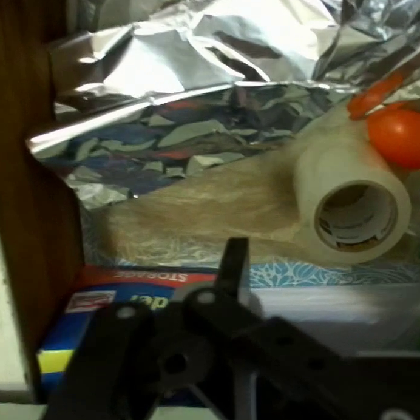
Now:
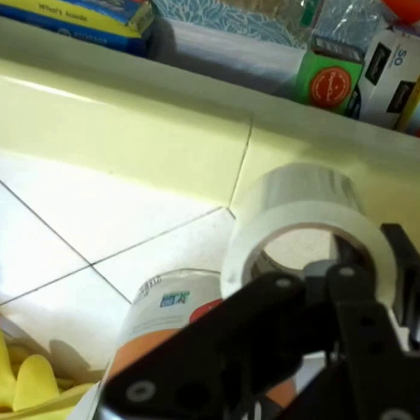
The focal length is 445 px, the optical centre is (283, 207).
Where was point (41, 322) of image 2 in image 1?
out of view
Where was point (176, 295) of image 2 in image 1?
out of view
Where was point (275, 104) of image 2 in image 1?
out of view
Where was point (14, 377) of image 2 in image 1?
out of view
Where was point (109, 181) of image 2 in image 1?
out of view
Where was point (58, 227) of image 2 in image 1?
out of view
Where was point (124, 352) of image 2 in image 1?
out of view
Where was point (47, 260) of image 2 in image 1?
out of view
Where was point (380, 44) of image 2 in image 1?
out of view
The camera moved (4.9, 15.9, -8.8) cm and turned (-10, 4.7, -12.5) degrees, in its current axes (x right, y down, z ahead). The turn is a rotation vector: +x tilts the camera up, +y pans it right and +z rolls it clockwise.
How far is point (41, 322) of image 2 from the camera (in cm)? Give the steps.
Match in image 1: out of view, so can't triangulate
Depth by eye ≈ 33.9 cm
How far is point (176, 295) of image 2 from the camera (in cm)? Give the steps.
Match in image 1: out of view, so can't triangulate
Depth by eye ≈ 28.5 cm
